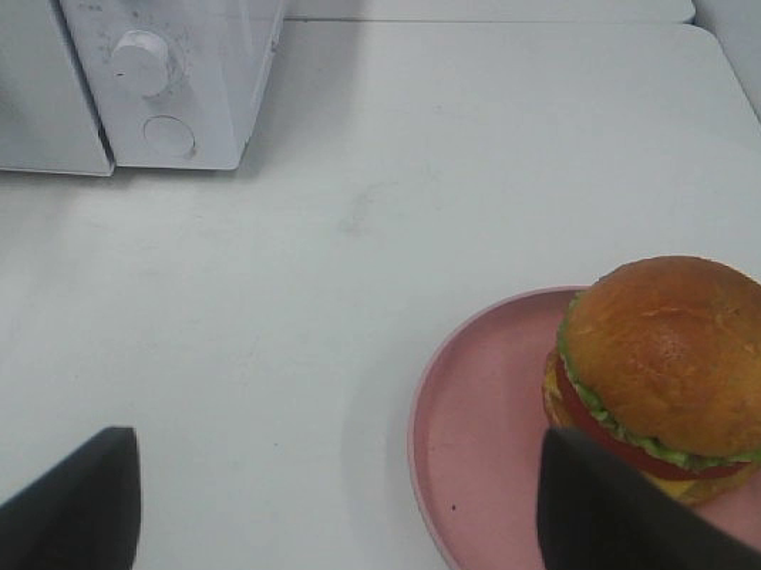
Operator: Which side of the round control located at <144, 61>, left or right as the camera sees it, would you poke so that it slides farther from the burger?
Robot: right
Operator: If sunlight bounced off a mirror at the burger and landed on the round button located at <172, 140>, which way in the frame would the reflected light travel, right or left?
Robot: left
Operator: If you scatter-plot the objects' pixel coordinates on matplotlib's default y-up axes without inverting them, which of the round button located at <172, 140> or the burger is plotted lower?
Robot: the round button
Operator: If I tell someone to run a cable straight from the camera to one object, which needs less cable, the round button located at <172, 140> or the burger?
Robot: the burger
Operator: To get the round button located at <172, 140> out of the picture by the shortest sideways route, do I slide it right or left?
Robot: left
